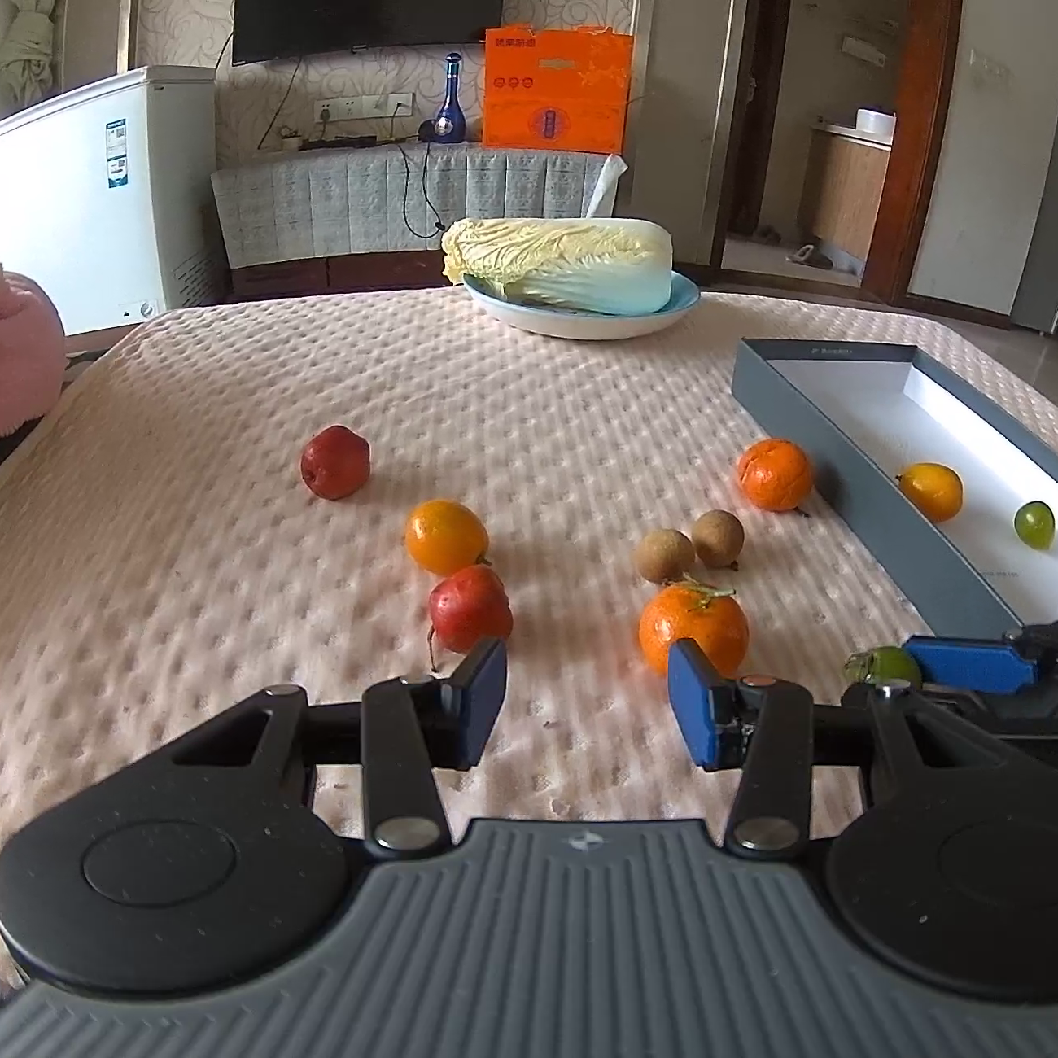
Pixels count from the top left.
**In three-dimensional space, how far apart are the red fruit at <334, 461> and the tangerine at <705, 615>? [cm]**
18.6 centimetres

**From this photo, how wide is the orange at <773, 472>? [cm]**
3.8 centimetres

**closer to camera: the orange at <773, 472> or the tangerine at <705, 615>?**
the tangerine

